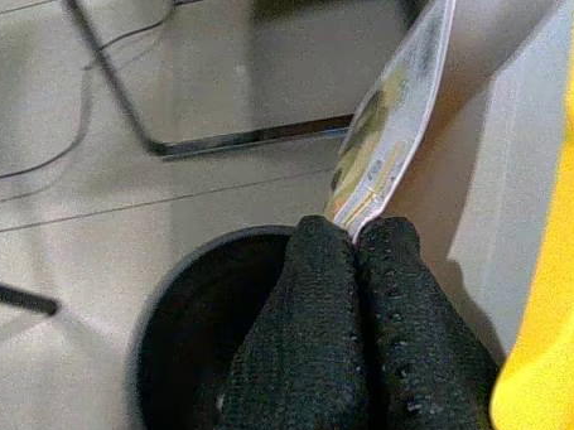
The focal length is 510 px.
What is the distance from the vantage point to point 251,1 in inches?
37.00

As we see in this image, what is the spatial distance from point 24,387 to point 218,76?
57.2 cm

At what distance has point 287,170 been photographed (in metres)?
0.799

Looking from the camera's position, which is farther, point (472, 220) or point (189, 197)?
point (189, 197)

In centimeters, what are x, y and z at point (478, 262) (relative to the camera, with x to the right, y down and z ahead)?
(3.7, 0.9, 9.7)

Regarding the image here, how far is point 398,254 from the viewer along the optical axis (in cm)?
7.6

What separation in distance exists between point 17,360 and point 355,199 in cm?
81.1

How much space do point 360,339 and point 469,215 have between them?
0.055m

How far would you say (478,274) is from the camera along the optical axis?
0.312 ft

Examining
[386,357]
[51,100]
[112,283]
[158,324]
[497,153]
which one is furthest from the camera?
[51,100]

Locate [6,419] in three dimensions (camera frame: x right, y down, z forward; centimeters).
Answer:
(-39.5, 28.8, 75.0)

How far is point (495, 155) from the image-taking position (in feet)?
0.347

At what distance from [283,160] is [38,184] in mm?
436

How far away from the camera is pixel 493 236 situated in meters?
0.096

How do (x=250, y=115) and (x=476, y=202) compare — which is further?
(x=250, y=115)

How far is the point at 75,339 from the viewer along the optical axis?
2.539 ft

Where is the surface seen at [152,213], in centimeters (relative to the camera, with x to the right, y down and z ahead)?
(-21.4, -0.2, 82.7)

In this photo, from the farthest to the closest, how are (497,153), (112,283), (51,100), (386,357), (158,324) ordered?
(51,100) → (112,283) → (158,324) → (497,153) → (386,357)

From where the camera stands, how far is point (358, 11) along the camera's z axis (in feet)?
2.856

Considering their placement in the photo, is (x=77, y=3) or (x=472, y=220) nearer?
(x=472, y=220)

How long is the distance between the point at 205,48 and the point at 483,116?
0.881 m

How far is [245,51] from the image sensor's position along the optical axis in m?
0.901

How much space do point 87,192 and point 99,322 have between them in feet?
0.739
